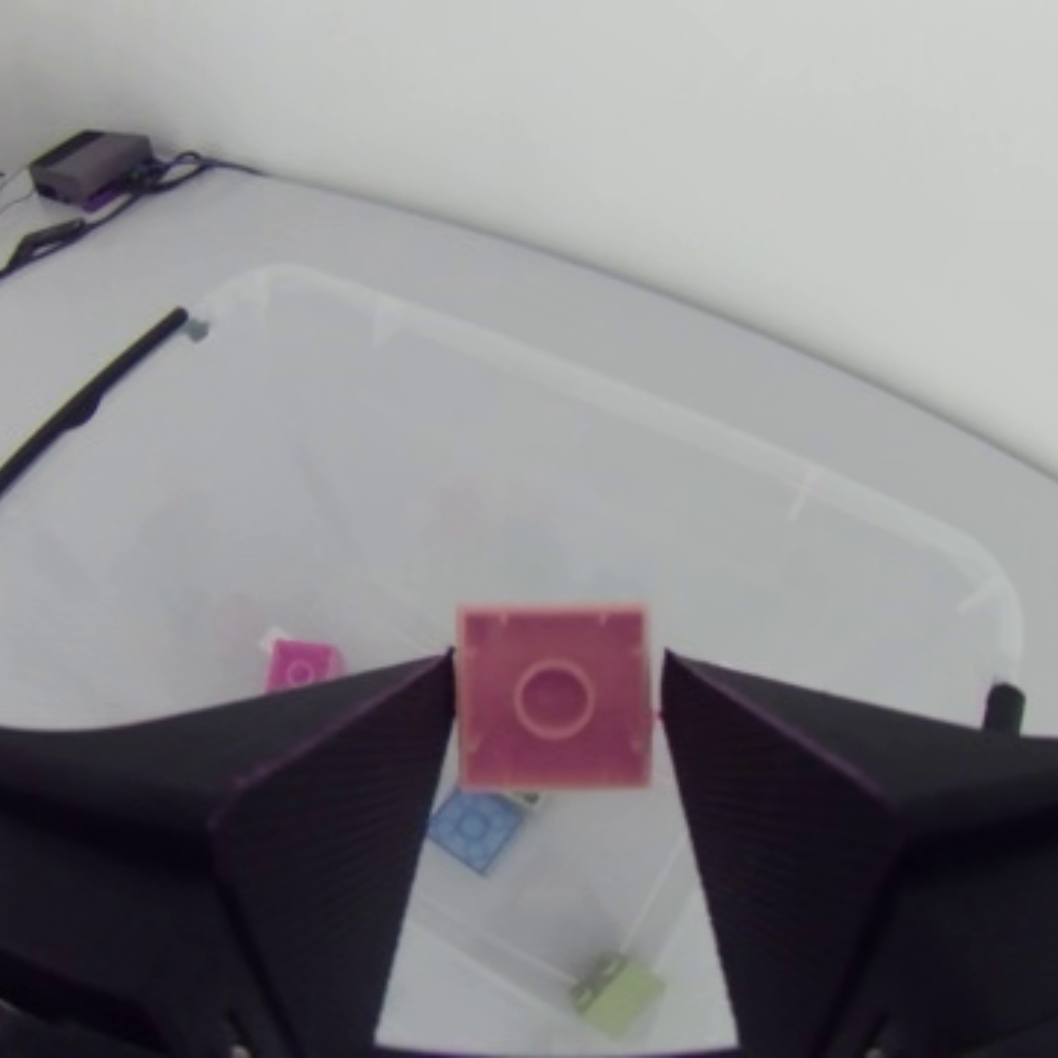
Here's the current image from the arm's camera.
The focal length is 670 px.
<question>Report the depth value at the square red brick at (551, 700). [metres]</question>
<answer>roughly 0.122m</answer>
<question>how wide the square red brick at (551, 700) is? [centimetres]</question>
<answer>roughly 3.6cm</answer>
